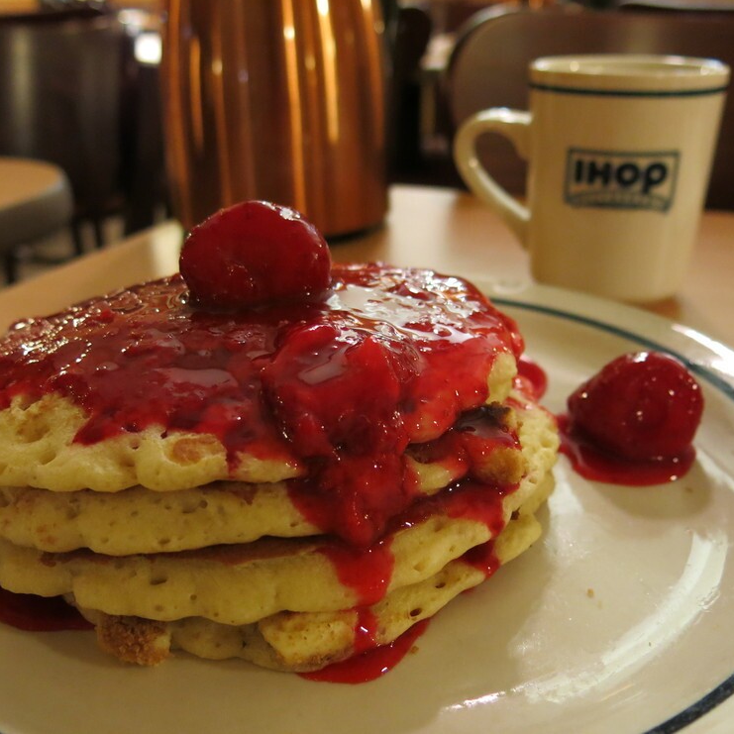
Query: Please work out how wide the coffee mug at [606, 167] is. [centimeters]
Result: 7.9
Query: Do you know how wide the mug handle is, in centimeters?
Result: 2.6
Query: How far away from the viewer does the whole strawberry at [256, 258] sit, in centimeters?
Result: 27.4
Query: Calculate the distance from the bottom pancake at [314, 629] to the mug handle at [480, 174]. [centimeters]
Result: 23.8
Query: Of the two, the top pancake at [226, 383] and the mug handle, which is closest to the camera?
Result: top pancake
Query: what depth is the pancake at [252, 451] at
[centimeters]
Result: 23.9
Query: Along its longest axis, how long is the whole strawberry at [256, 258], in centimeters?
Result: 3.5
